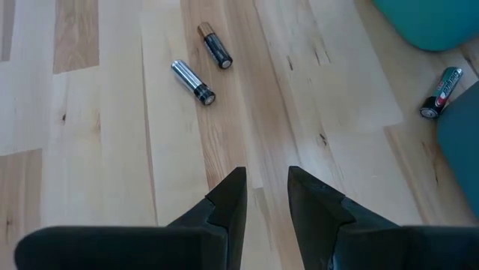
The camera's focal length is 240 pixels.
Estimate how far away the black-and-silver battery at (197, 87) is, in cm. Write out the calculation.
Physical span ≈ 5.2 cm
Edges: (173, 62), (212, 102)
Apparent span = √((212 - 173)² + (102 - 62)²) = 56 px
Depth = focal length × physical span / apparent span = 240 × 5.2 / 56 = 22.3 cm
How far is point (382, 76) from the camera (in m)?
0.22
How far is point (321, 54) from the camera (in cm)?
23.0
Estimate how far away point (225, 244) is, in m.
0.06
